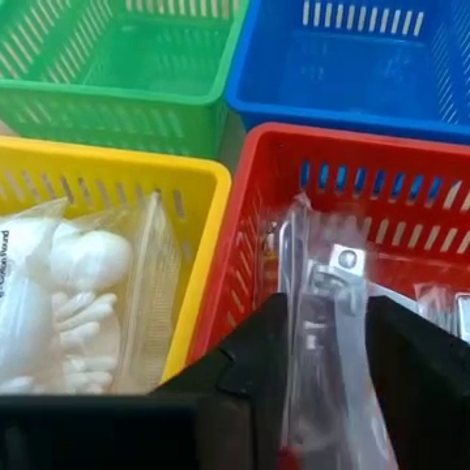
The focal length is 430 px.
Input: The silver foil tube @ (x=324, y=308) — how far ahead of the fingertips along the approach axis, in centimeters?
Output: 3.1 centimeters
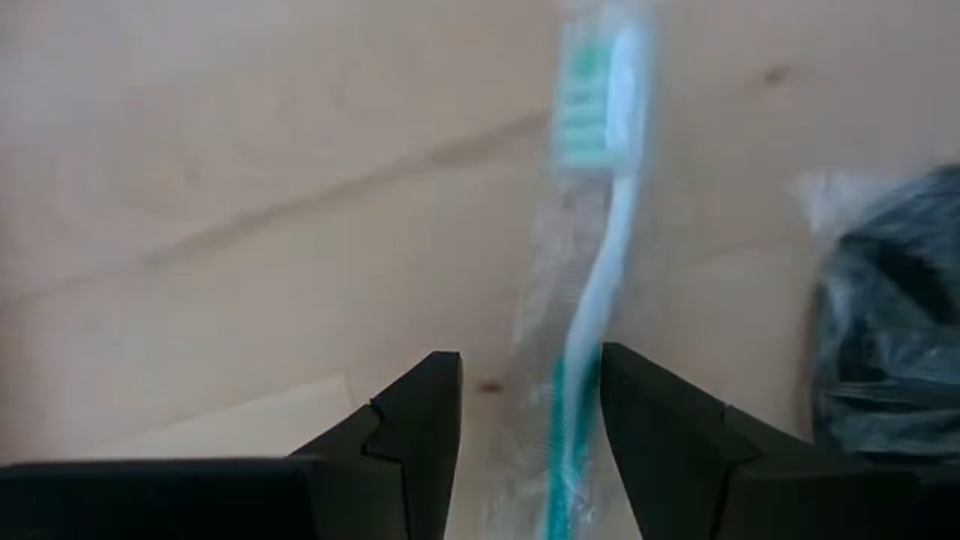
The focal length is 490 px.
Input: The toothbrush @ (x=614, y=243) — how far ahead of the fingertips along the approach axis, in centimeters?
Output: 1.9 centimeters
